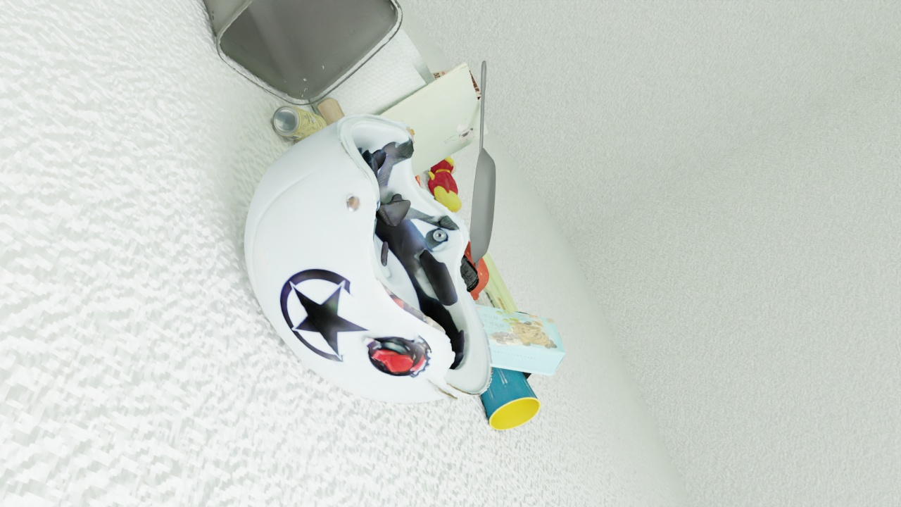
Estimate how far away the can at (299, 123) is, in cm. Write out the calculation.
Opposite edges: (275, 110), (324, 127)
Real size ≈ 6.5 cm
Size in the image = sqrt((324 - 275)^2 + (127 - 110)^2) = 52 px
Focal length ≈ 650 px
Distance = focal length * real size / size in the image = 650 * 6.5 / 52 = 81.2 cm
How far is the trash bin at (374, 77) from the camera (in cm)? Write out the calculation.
Opposite edges: (344, 114), (416, 47)
Real size ≈ 14.8 cm
Size in the image = sqrt((416 - 344)^2 + (114 - 47)^2) = 98 px
Distance = focal length * real size / size in the image = 650 * 14.8 / 98 = 98.2 cm
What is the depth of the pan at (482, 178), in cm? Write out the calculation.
Opposite edges: (486, 61), (473, 263)
Real size ≈ 33.4 cm
Size in the image = sqrt((486 - 473)^2 + (263 - 61)^2) = 202 px
Distance = focal length * real size / size in the image = 650 * 33.4 / 202 = 107.5 cm
